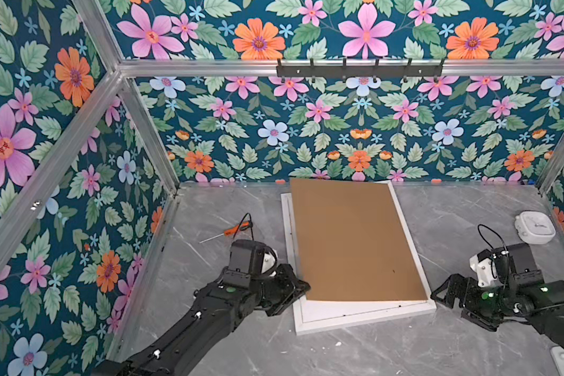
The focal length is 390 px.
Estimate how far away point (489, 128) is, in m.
1.10
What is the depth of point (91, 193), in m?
0.89
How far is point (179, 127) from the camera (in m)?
1.10
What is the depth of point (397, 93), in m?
1.02
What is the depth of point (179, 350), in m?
0.49
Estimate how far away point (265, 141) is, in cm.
114.1
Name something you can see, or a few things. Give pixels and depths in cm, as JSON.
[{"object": "white round device", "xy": [533, 228], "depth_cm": 107.4}]
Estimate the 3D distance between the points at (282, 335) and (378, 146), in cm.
59.9
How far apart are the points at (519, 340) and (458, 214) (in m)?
0.39
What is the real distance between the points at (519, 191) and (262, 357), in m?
0.90
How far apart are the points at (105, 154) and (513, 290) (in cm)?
93.4
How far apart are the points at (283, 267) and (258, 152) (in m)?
0.51
